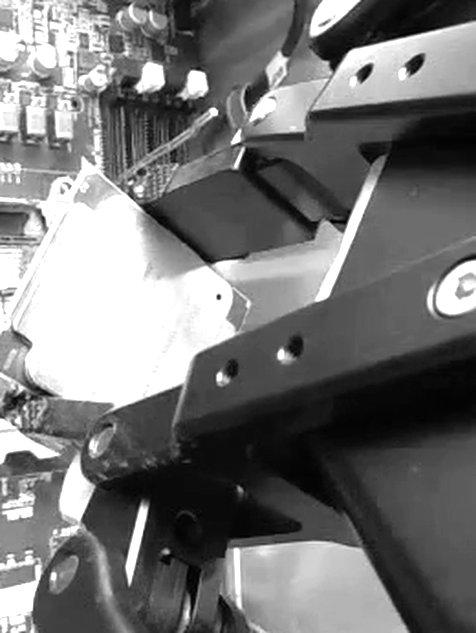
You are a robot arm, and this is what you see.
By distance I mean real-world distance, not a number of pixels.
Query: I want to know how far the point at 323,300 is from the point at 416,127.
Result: 2.5 centimeters
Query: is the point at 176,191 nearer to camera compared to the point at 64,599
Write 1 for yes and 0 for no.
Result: 0
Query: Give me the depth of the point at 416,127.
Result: 8.9 centimeters
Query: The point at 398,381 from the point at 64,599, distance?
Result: 6.0 centimeters
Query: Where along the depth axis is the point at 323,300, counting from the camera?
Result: 8.1 centimeters
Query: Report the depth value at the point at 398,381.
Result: 7.0 centimeters
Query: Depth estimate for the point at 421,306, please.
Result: 6.9 centimeters
